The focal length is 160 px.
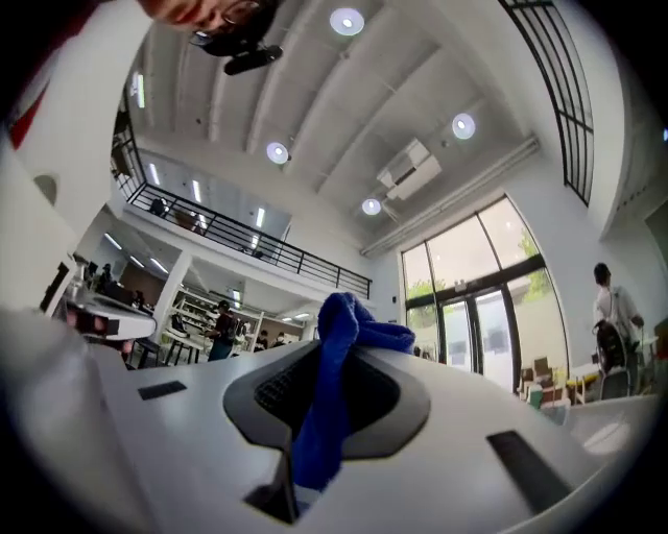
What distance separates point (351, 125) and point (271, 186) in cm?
329.0

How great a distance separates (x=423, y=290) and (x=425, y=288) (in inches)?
3.39

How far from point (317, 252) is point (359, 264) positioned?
173.6 centimetres

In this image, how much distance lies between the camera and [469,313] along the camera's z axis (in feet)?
9.781

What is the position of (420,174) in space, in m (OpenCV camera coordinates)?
(2.326, -2.491, 3.658)

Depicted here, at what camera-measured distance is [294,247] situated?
4.681m

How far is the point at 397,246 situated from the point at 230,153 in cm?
701.5

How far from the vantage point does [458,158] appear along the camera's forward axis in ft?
11.171

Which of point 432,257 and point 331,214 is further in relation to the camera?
point 331,214

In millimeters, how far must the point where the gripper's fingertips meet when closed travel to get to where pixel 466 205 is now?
5189

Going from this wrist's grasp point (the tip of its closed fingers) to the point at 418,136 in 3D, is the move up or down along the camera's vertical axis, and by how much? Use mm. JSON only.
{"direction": "up", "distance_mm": 3672}

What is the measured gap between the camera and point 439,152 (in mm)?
3514

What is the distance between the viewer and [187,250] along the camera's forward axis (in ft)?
9.756

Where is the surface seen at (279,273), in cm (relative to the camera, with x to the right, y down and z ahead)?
(-144.3, 20.7, 397.0)

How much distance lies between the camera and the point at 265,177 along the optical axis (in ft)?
16.413

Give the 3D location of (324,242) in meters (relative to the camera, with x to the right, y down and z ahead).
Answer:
(-0.385, -0.840, 5.621)

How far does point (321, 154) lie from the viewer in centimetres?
453.2

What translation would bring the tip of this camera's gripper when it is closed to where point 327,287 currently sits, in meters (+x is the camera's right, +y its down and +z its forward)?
(-0.213, 0.574, 4.448)

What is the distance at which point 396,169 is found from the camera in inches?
143.83

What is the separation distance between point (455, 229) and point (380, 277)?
2938 millimetres

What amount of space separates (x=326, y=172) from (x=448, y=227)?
4.410m

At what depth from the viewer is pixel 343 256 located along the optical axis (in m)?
5.828

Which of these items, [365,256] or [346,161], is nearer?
[346,161]

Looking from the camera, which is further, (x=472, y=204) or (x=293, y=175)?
(x=293, y=175)

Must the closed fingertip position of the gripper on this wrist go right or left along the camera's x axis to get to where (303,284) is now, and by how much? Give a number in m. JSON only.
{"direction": "left", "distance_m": 0.855}
